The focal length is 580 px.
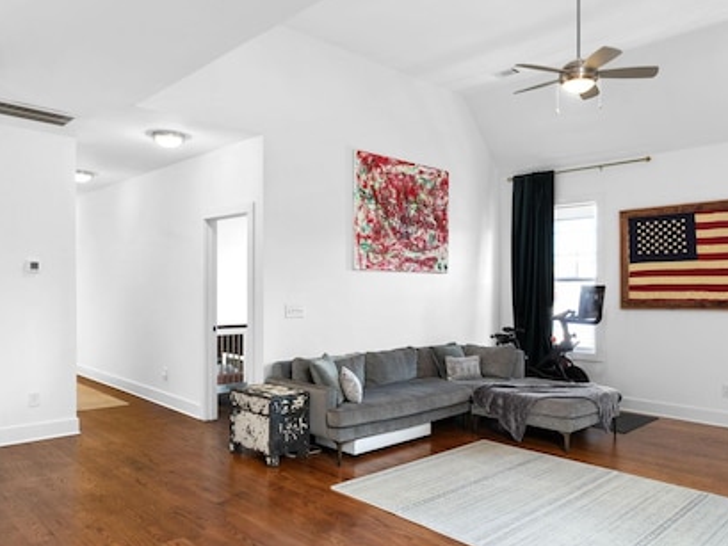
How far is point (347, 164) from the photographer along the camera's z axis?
227 inches

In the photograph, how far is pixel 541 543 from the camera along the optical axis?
10.1 feet

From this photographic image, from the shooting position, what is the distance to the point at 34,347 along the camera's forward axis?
502cm

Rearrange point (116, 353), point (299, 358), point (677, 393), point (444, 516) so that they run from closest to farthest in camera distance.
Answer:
point (444, 516), point (299, 358), point (677, 393), point (116, 353)

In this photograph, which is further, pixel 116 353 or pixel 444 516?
pixel 116 353

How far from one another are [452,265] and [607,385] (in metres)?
2.23

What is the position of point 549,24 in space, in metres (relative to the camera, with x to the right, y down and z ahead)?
(1.56, -2.10, 5.07)

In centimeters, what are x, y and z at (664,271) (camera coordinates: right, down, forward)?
(321, -1, 626)

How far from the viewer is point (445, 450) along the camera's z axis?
191 inches

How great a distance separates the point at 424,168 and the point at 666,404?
365cm

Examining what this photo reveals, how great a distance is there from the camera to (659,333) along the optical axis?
20.6ft

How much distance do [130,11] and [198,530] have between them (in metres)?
2.73

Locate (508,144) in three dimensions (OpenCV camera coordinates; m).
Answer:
(1.76, -1.56, 7.24)

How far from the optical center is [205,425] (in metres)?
5.53

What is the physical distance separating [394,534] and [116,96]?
11.3ft

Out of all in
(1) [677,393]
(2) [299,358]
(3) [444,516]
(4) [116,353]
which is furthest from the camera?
(4) [116,353]

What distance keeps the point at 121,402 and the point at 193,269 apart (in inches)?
75.0

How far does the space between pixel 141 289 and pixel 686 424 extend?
6171 mm

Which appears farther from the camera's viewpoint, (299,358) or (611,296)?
(611,296)

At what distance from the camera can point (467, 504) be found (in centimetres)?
363

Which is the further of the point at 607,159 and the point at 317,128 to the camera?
the point at 607,159

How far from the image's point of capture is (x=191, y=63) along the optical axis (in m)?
3.53

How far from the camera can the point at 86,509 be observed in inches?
135
